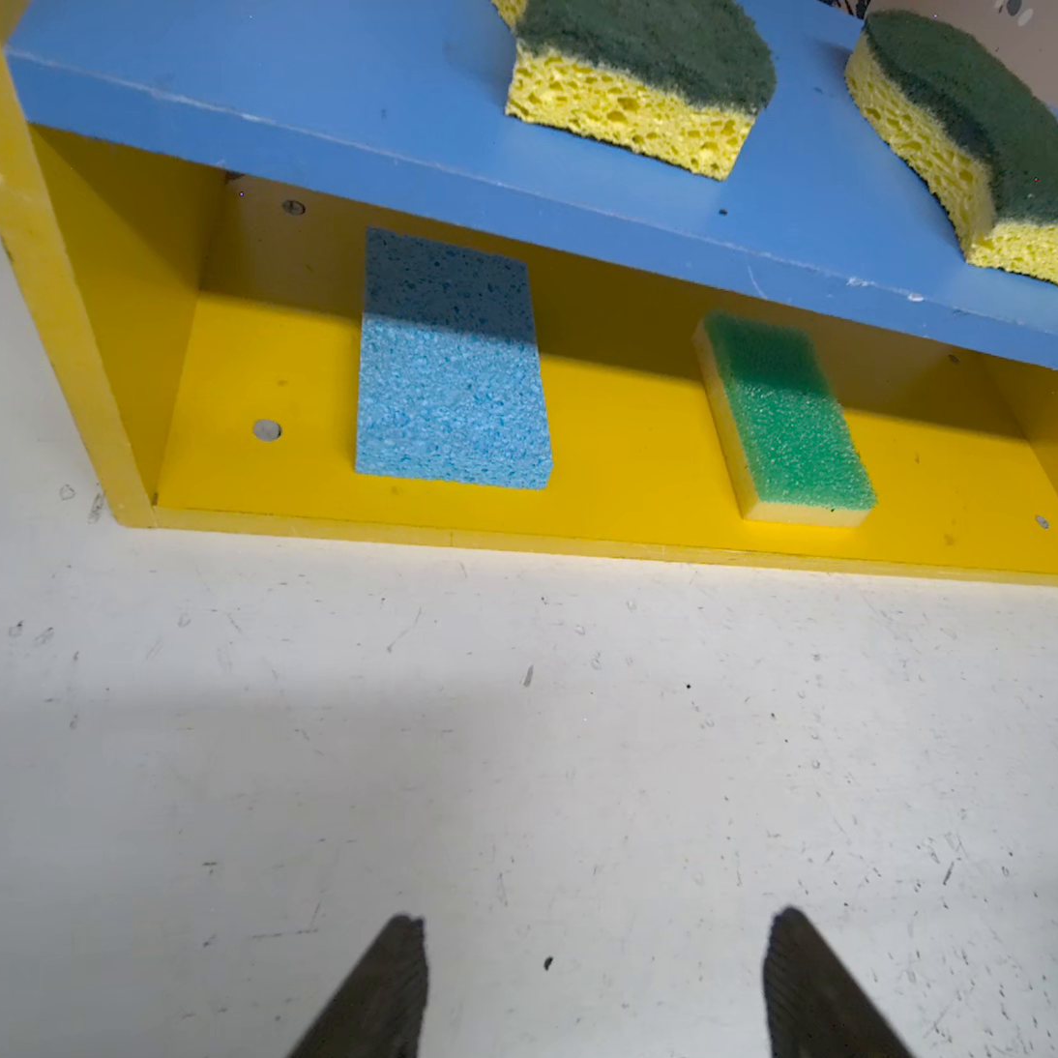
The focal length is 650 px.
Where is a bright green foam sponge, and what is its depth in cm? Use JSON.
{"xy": [793, 461], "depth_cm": 31.0}
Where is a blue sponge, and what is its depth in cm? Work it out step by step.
Position in the image: (452, 393)
Edge pixels: (362, 354), (538, 363)
Size in the image = sqrt((538 - 362)**2 + (363 - 354)**2) = 176 px
Real size ~ 7.3 cm
Depth = focal length * real size / size in the image = 650 * 7.3 / 176 = 27.0 cm
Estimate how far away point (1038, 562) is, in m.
0.38
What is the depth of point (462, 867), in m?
0.21
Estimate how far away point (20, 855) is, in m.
0.17
